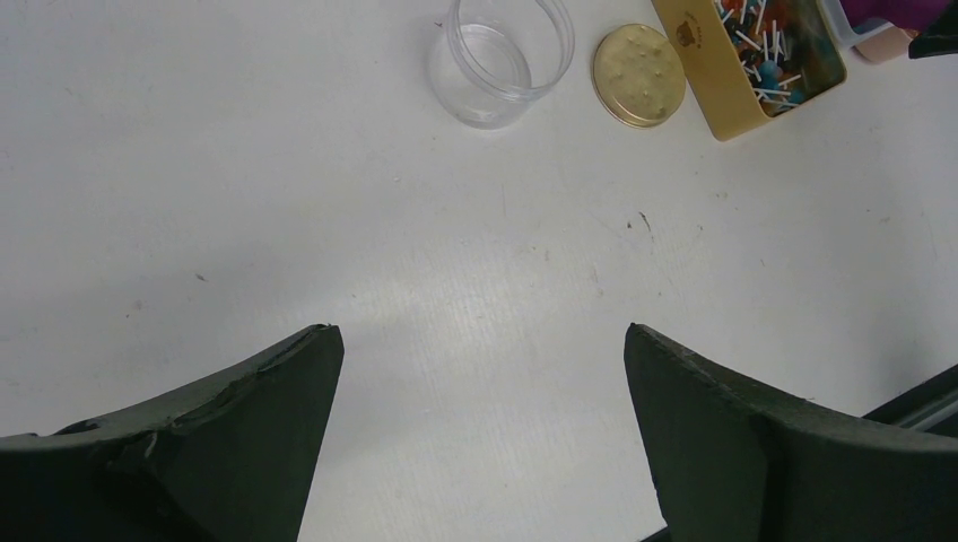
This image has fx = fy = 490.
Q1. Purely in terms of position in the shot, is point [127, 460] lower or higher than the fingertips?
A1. Point [127, 460] is lower in the shot.

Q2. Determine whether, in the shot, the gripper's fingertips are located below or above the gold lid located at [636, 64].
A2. The gripper's fingertips appear below the gold lid located at [636, 64] in the shot.

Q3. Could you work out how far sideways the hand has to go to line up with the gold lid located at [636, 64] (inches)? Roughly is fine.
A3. Taken left-right from the claw, the gold lid located at [636, 64] is located 5 in right.

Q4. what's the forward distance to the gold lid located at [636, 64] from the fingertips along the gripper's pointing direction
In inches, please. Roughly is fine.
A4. Along the gripper's pointing direction, the gold lid located at [636, 64] lies ahead of the fingertips by 12 in.

